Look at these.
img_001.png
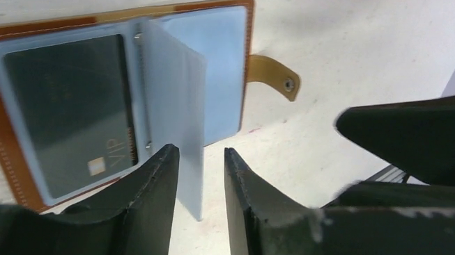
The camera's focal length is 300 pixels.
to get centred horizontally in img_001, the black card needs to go right.
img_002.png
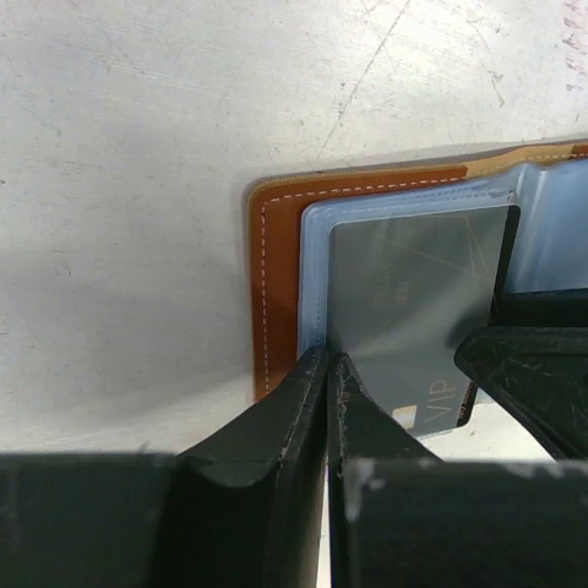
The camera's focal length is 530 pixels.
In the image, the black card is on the right.
